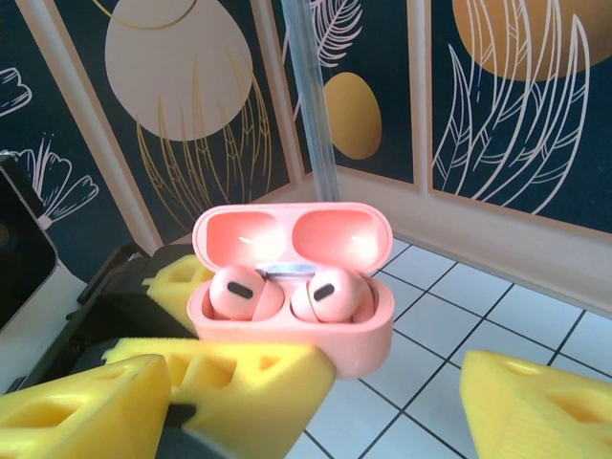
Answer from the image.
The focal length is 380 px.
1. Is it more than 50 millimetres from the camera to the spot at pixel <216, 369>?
Yep.
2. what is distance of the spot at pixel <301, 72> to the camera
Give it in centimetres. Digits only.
77.2
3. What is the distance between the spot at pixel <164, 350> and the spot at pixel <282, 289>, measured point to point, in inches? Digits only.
1.5
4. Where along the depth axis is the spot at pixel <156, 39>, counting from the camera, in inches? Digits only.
23.4
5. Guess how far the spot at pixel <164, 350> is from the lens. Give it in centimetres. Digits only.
11.0
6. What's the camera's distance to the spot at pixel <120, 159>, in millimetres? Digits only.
614
